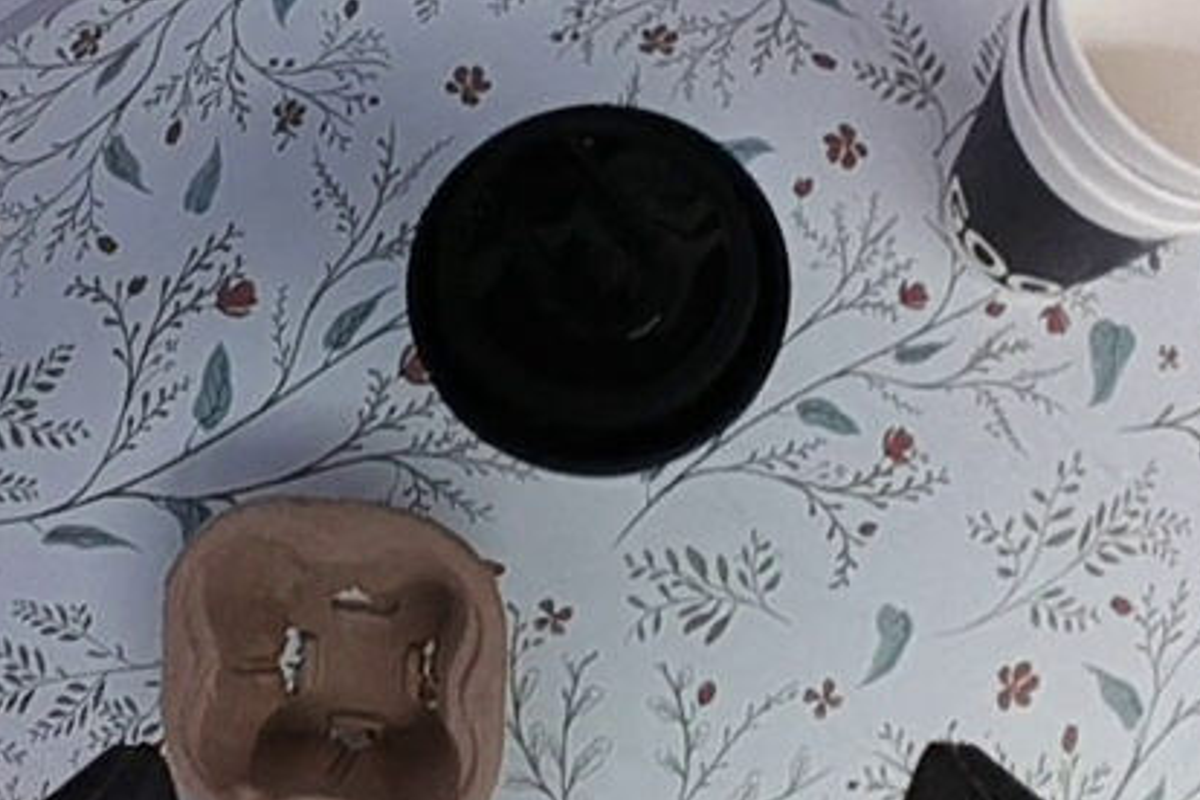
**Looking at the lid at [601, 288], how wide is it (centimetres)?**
About 8.7 cm.

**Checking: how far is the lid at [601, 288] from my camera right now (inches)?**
Roughly 8.5 in from the viewpoint.

